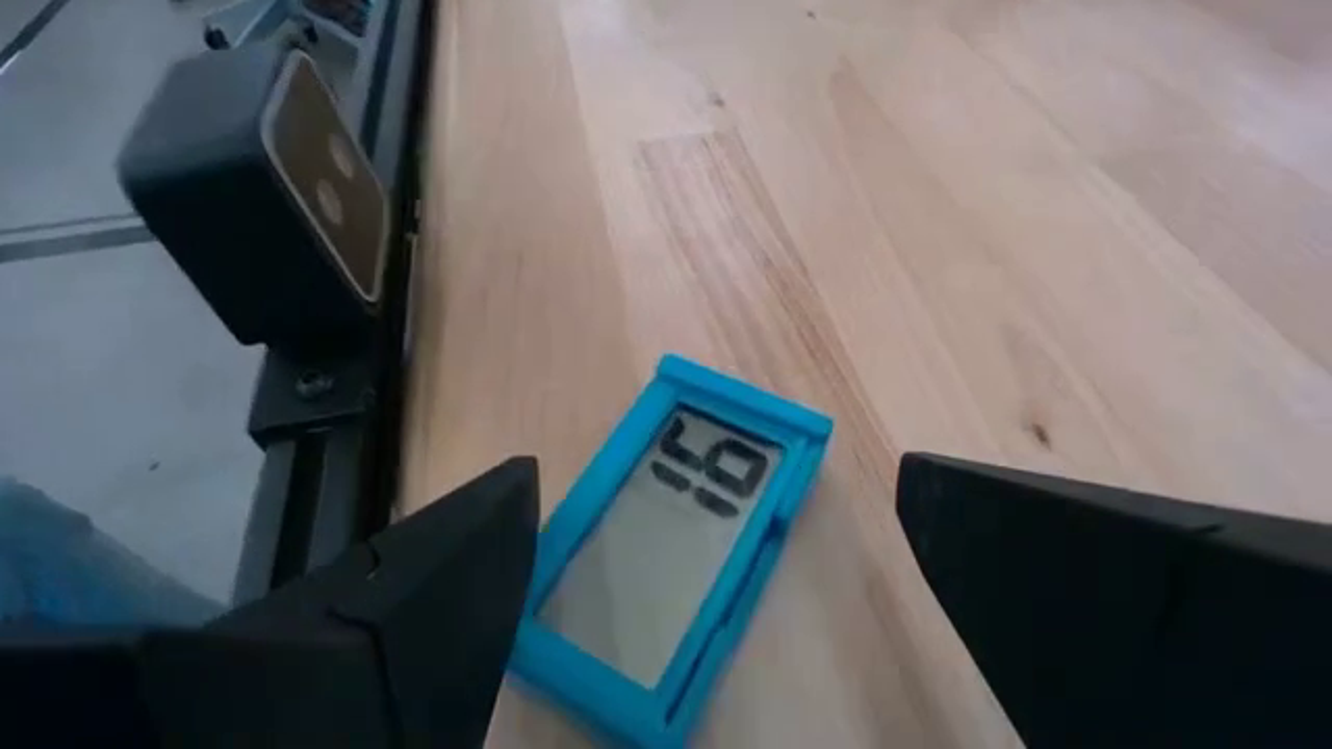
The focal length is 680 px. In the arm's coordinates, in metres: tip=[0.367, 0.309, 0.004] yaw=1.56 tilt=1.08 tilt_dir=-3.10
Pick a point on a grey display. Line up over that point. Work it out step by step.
Grey display: at (671, 552)
Spot straight below the gripper: (728, 509)
Gap right in the picture ~ -0.009 m
Gap up in the picture ~ -0.007 m
Picture right, in the arm's axes = (cos(yaw), sin(yaw)) = (cos(1.56), sin(1.56)) = (0.011, 1.000)
Picture up, in the arm's axes = (-sin(yaw), cos(yaw)) = (-1.000, 0.011)
Move = gap right * picture right + gap up * picture up = -0.009 * (0.011, 1.000) + (-0.007) * (-1.000, 0.011) = (0.007, -0.009) m
Goal = tip + move = (0.367, 0.309) + (0.007, -0.009) = (0.374, 0.300) m
Distance to move = sqrt(0.007**2 + (-0.009)**2) = 0.011 m
Already lined up (within 0.02 m)? 0.011 < 0.02, so yes
